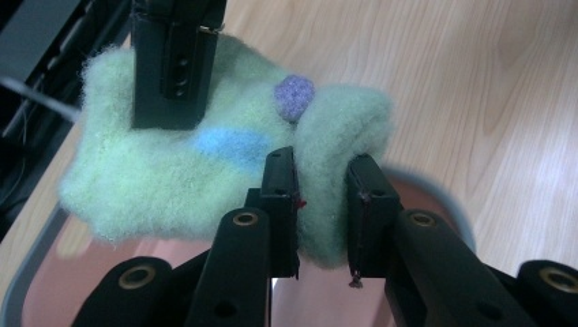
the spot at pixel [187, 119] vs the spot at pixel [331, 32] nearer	The spot at pixel [187, 119].
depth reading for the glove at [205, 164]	88 mm.
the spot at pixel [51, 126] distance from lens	1518 mm.
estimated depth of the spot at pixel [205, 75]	96 mm.
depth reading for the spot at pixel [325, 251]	88 mm.
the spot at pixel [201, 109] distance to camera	92 mm.
